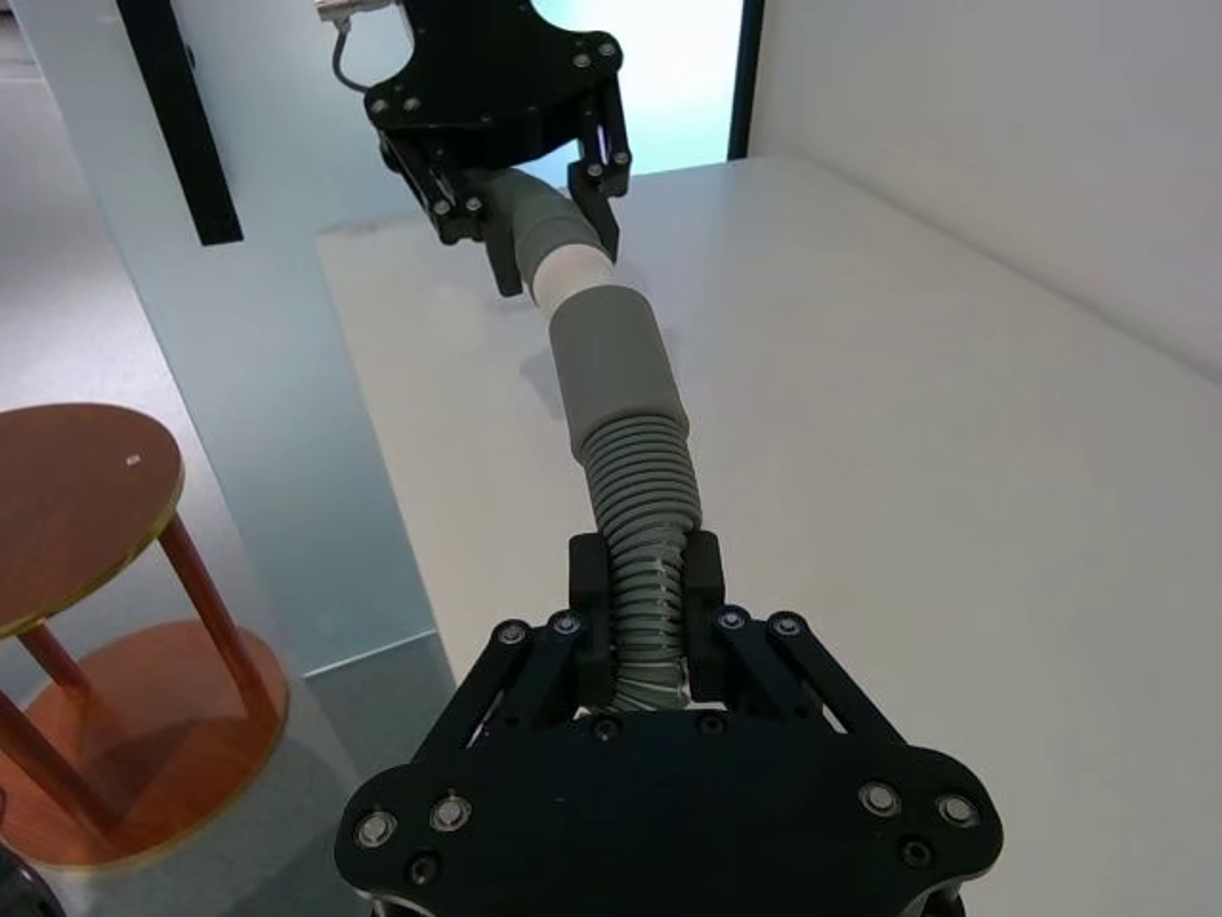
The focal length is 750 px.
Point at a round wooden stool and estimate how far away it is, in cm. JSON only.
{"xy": [146, 734], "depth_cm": 120.0}
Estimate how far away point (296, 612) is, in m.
1.19
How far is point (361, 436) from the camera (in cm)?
100.3
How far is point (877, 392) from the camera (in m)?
0.49
